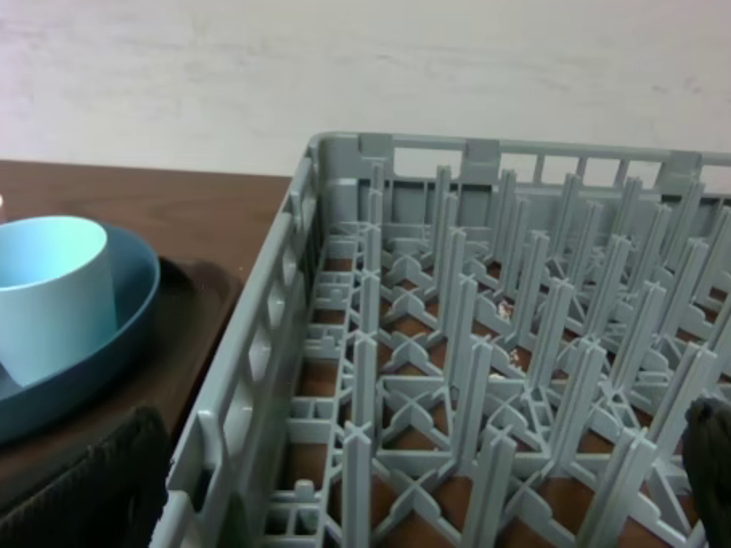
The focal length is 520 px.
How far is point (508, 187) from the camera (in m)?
0.33
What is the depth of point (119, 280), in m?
0.35
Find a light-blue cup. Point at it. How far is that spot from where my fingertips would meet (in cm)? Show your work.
Where the fingertips would meet: pixel (413, 448), depth ≈ 9.5 cm
Light-blue cup: pixel (36, 331), depth ≈ 27.3 cm
Ahead = object depth - fingertip depth = 27.3 - 9.5 = 17.8 cm
Right of the fingertips ≈ -20.0 cm
Down from the fingertips ≈ 0.5 cm
Total distance = sqrt(ahead^2 + right^2 + down^2) = sqrt(17.8^2 + (-20.0)^2 + 0.5^2) = 26.8 cm
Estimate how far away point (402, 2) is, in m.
0.52
